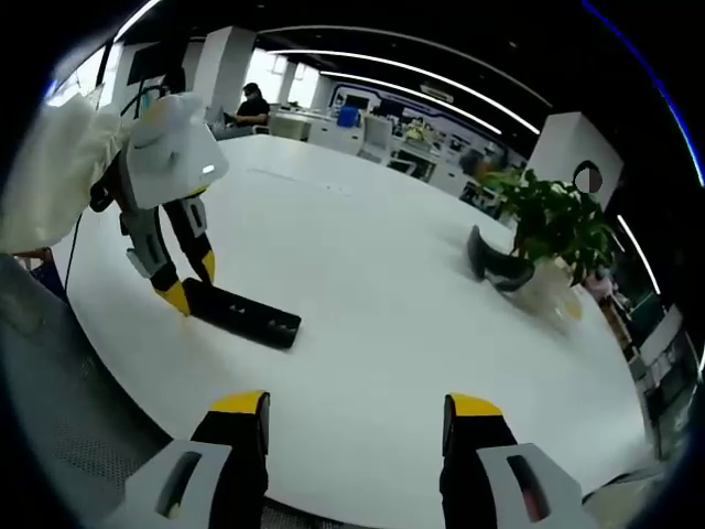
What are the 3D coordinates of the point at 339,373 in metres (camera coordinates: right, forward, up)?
(-0.014, 0.215, -0.088)

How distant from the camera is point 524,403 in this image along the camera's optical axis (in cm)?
23.0

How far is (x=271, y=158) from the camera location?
683mm

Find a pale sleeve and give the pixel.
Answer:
(50, 182)

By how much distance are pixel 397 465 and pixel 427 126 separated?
5.696 meters

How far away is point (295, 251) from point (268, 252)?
1.63 inches

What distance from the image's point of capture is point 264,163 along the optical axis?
0.625 meters

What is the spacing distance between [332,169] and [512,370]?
76.1cm

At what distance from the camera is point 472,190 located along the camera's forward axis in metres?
2.390

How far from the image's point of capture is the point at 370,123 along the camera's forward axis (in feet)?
5.820

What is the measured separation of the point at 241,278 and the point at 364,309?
6.26 inches

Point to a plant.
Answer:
(555, 226)

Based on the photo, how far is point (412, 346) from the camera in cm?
26.4

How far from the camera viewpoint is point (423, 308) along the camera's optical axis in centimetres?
32.2

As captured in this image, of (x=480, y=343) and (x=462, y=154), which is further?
(x=462, y=154)

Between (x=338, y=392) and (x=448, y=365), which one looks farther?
(x=448, y=365)

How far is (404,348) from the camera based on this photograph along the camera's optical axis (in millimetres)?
259

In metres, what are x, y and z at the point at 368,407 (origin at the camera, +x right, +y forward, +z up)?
(0.014, 0.195, -0.116)

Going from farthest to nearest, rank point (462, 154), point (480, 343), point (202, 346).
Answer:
point (462, 154) → point (480, 343) → point (202, 346)
